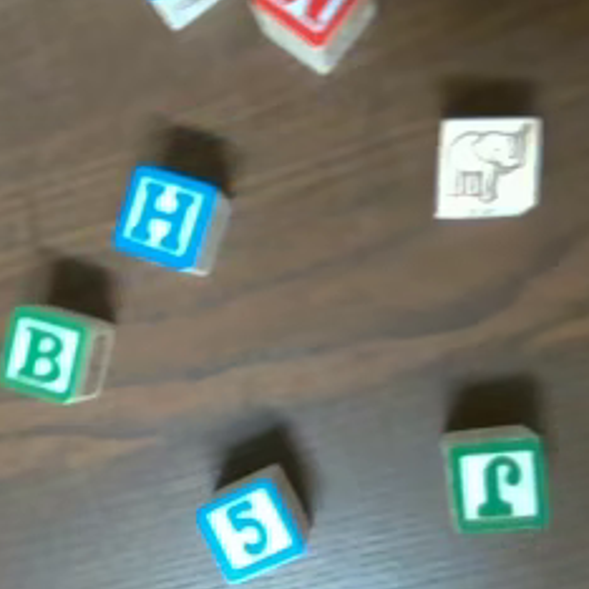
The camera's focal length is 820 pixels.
1. If the wrist camera rolled 180 degrees about its lens axis, on which side of the green block @ <492, 456> would the blue-edged block @ <172, 225> appear, right or left?
A) left B) right
B
2. From the camera's view, can you rule out the blue-edged block @ <172, 225> being to the left of the green block @ <492, 456>?
A) yes B) no
B
3. If the screen darkens row by row starting at the bottom, which of the green block @ <492, 456> or the blue-edged block @ <172, 225> goes dark first?
A) the blue-edged block B) the green block
B
